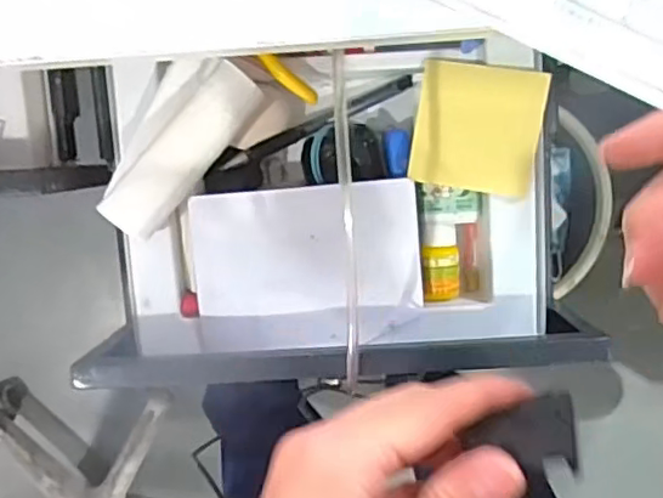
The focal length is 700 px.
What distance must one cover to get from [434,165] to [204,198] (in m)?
0.15

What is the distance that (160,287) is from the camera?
0.46m

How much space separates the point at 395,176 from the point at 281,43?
16.9 centimetres

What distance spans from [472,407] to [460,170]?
0.23m

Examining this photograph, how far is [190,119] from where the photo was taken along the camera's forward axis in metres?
0.41

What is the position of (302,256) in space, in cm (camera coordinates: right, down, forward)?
(-1.8, 0.5, 44.3)

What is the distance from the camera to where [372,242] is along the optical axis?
1.476 feet

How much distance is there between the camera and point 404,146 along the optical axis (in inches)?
17.61

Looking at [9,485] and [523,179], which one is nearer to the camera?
[523,179]

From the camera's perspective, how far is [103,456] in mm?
1232

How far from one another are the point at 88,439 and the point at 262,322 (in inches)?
35.79

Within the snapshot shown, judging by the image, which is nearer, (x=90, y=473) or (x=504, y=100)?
(x=504, y=100)

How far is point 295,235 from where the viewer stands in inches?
17.36

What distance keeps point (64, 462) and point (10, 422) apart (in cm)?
11.7

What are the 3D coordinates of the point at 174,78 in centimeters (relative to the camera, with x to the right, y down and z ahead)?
(-9.5, -10.3, 42.1)

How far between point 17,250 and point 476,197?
3.058 ft

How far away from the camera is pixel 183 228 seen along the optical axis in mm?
457

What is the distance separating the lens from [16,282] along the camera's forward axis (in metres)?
1.16

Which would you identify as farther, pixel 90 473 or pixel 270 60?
pixel 90 473

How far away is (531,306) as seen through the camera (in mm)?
452

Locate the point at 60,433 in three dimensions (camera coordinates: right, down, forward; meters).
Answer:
(-0.475, 0.322, 1.221)

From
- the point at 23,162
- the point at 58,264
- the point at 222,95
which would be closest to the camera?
the point at 222,95

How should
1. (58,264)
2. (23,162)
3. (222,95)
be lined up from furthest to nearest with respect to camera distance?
(58,264) > (23,162) > (222,95)
